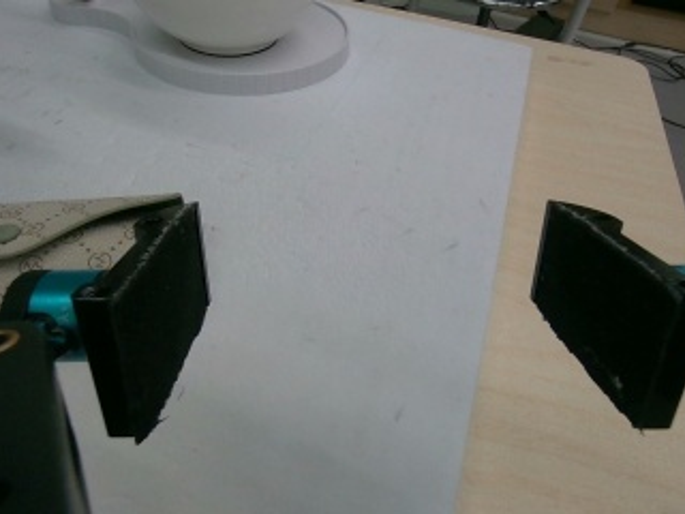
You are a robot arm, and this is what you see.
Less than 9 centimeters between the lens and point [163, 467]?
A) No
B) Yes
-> A) No
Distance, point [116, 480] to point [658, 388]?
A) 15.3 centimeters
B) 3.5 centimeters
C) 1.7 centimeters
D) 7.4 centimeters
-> A) 15.3 centimeters
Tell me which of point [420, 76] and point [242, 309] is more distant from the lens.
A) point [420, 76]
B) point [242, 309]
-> A) point [420, 76]
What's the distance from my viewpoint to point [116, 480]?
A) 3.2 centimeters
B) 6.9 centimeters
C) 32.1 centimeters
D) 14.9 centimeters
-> D) 14.9 centimeters
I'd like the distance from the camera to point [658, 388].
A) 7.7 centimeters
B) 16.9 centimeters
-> A) 7.7 centimeters
